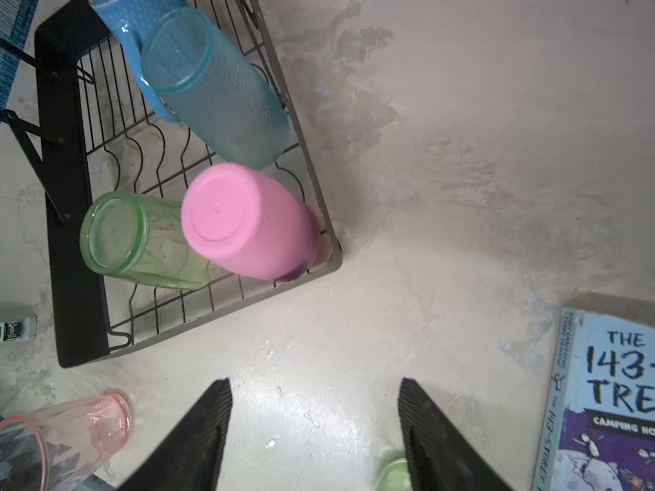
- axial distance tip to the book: 51 millimeters
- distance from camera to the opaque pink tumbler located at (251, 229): 173 millimeters
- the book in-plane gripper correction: 209 millimeters right, 104 millimeters down
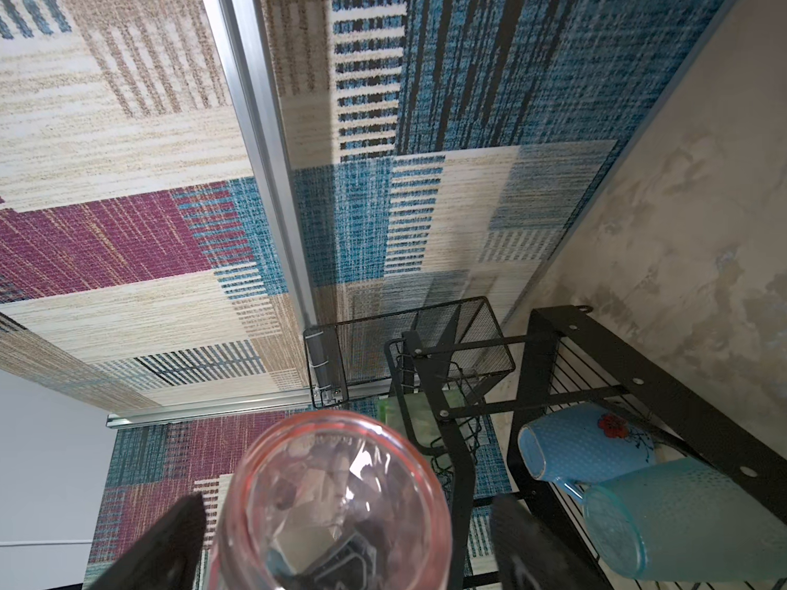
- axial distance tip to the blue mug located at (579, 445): 206 millimeters
